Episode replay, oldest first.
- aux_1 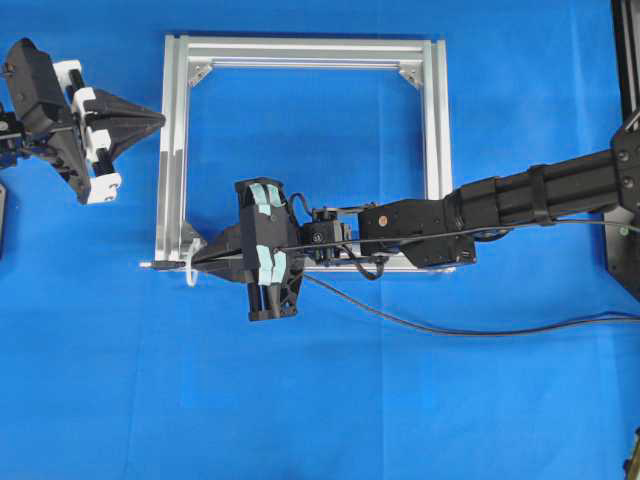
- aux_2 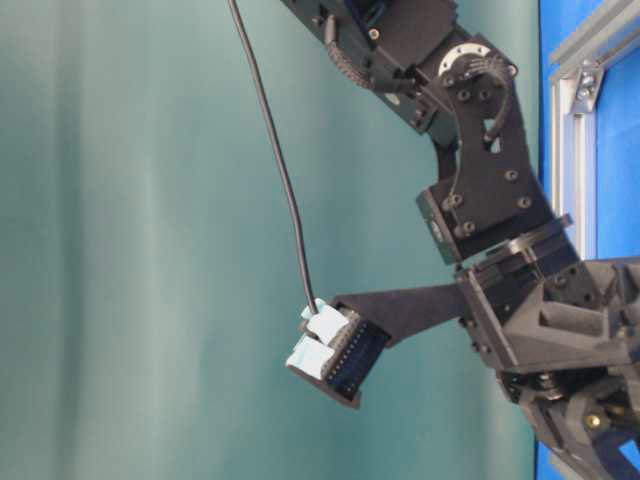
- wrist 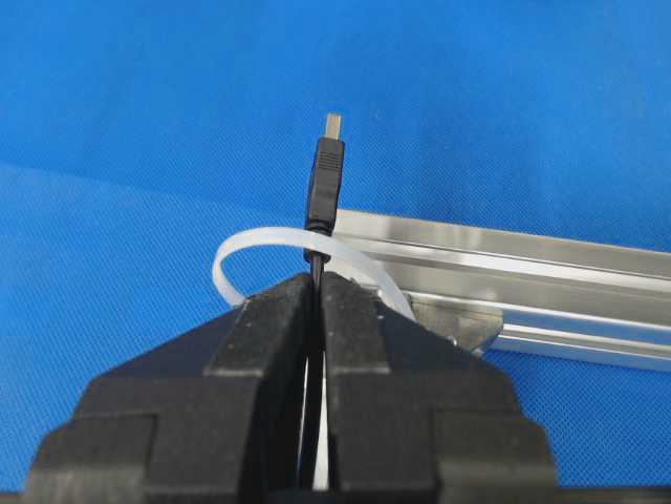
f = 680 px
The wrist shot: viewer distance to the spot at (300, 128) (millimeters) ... 247
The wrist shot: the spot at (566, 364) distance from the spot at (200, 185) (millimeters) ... 132
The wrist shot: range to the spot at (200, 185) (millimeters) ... 234
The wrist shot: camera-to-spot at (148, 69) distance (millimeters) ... 261
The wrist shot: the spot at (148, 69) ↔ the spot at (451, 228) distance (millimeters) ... 139
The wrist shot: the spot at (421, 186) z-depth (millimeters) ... 235
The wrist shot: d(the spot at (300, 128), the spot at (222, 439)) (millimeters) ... 189
